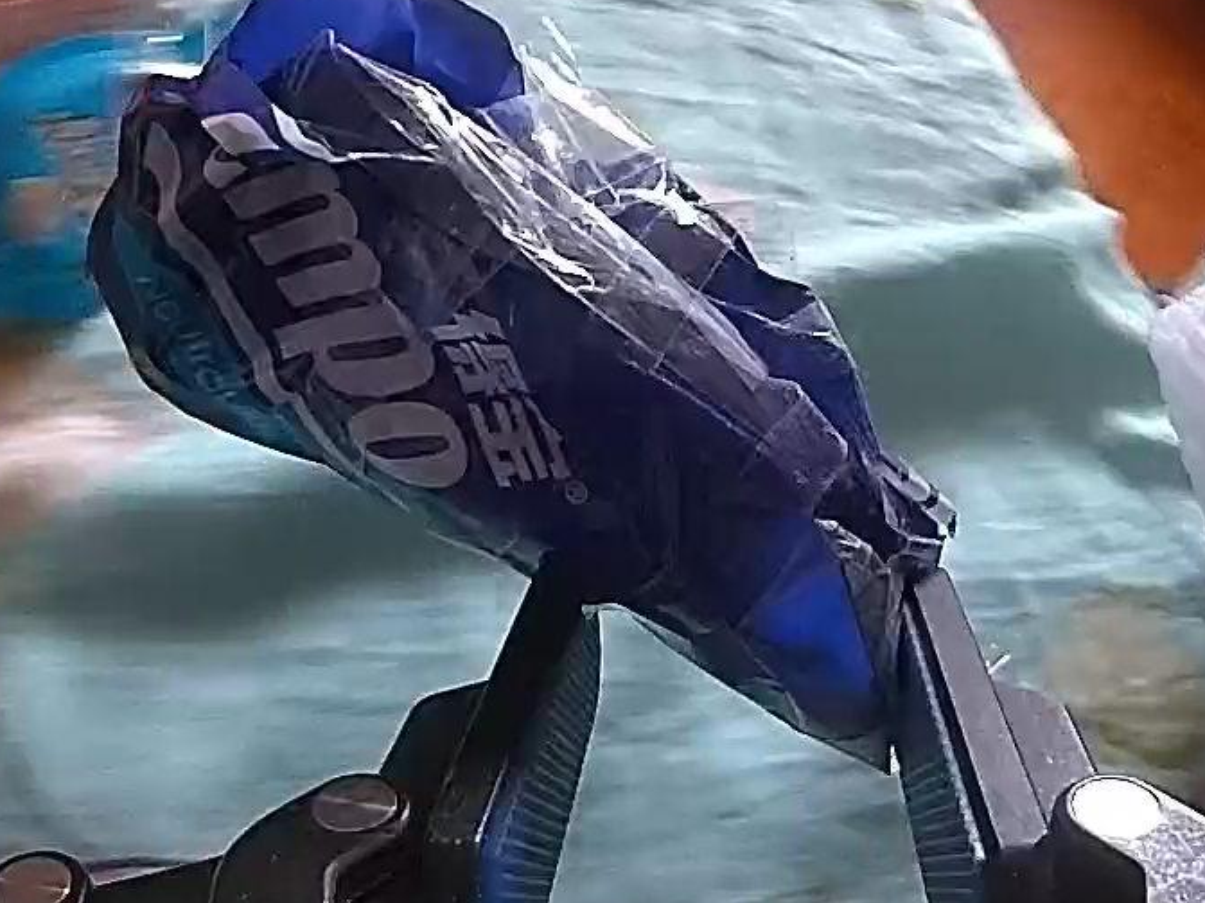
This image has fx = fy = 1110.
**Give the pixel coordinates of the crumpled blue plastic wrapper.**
(498, 309)

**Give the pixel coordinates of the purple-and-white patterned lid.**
Not in frame.

